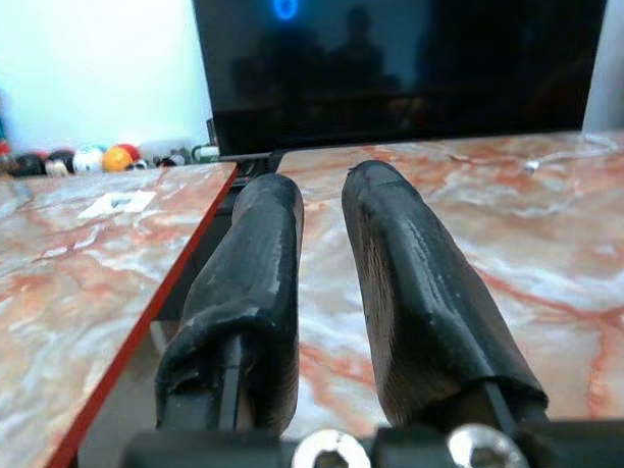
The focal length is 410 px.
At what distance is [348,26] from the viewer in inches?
35.65

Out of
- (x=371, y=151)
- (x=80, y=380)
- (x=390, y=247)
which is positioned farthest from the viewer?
(x=371, y=151)

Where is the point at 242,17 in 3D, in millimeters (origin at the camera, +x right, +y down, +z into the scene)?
(-156, -486, 913)

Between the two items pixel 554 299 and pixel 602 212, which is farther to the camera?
pixel 602 212

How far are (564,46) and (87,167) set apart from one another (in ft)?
4.25

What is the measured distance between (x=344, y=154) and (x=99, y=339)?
1.804 feet

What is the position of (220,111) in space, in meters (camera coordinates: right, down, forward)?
(-0.229, -0.309, 1.031)

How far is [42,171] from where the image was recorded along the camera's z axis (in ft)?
3.92

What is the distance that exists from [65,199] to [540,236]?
2.467ft

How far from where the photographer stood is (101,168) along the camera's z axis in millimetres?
1231

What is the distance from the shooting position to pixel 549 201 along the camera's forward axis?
19.19 inches

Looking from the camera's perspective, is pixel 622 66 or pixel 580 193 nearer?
pixel 580 193

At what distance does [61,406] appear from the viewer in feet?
0.90

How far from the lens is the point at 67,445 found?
0.26 meters

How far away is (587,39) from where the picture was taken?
89.1 cm

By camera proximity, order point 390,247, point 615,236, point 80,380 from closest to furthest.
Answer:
point 390,247
point 80,380
point 615,236

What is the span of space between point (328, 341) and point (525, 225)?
275 millimetres

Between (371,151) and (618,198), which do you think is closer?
(618,198)

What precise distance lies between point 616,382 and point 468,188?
1.152ft

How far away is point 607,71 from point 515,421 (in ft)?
3.71

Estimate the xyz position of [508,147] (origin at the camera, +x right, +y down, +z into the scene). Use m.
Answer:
(0.353, -0.155, 0.726)

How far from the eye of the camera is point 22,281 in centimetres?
44.8

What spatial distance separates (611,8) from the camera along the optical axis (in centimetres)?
84.9
